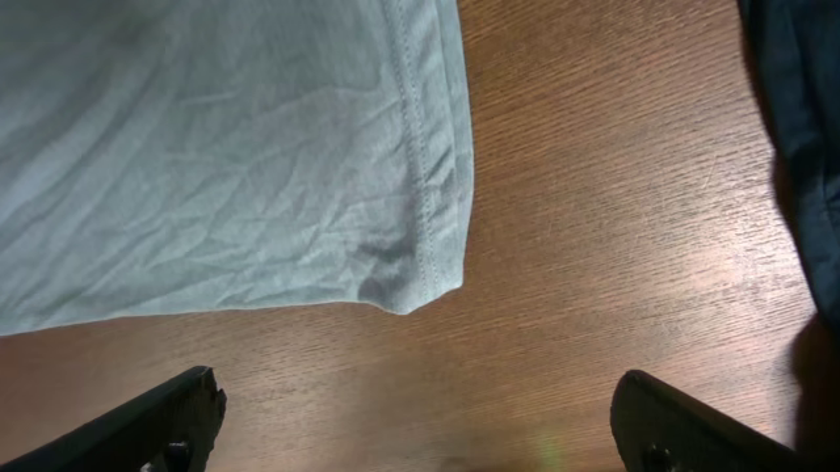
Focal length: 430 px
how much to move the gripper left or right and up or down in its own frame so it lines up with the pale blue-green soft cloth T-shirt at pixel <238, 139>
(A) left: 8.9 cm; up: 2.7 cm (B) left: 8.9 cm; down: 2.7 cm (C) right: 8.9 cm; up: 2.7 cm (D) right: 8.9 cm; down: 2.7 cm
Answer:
(A)
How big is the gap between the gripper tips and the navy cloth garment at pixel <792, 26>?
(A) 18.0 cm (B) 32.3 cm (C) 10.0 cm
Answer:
(A)
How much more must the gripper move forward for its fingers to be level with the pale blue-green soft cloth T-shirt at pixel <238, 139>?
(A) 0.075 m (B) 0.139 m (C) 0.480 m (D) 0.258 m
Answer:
(B)
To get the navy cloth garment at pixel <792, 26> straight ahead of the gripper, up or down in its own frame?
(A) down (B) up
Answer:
(B)
